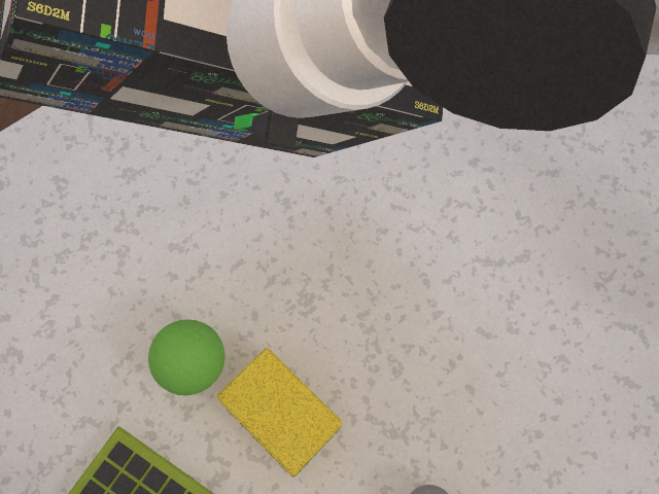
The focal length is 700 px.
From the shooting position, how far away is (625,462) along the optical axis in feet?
2.073

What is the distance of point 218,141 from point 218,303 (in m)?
0.177

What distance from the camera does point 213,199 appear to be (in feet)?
2.331

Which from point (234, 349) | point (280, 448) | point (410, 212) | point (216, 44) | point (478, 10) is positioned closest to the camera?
point (478, 10)

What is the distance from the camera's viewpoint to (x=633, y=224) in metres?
0.716

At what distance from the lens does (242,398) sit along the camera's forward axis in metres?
0.607

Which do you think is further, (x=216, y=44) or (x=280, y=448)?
(x=280, y=448)

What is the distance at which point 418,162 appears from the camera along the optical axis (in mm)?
733

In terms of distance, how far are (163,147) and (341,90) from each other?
43.7cm

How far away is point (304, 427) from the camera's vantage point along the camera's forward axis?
60.0 centimetres

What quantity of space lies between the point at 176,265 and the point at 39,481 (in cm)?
22.6

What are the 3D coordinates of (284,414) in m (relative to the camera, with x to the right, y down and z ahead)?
(-0.039, 0.145, 0.604)

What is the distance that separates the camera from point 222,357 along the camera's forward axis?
0.614 metres

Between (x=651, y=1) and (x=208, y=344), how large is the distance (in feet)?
1.544

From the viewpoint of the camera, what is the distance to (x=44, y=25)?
36.4 cm

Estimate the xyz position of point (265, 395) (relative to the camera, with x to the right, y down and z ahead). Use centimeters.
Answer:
(-5.6, 13.0, 60.9)

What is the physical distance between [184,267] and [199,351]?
4.71 inches

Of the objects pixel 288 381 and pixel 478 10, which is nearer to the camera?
pixel 478 10

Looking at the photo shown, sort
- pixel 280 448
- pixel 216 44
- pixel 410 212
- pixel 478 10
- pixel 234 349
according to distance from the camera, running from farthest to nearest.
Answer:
pixel 410 212 > pixel 234 349 > pixel 280 448 > pixel 216 44 > pixel 478 10

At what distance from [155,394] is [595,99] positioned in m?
0.517

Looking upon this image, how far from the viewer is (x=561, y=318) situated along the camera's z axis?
0.678m

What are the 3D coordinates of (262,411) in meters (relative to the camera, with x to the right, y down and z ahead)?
(-0.058, 0.142, 0.604)
